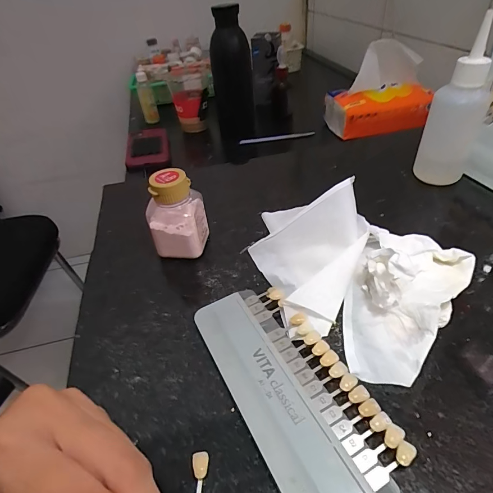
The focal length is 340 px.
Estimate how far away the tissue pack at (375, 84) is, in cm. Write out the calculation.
Edges: (326, 94), (433, 94)
Actual span ≈ 19.0 cm
Span in pixels = 433 − 326 = 107 px
Depth = focal length × actual span ÷ span in pixels = 340 × 19.0 ÷ 107 = 60.4 cm
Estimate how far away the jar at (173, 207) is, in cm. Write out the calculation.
Edges: (166, 168), (185, 258)
Actual span ≈ 7.9 cm
Span in pixels = √((185 − 166)² + (258 − 168)²) = 92 px
Depth = focal length × actual span ÷ span in pixels = 340 × 7.9 ÷ 92 = 29.2 cm
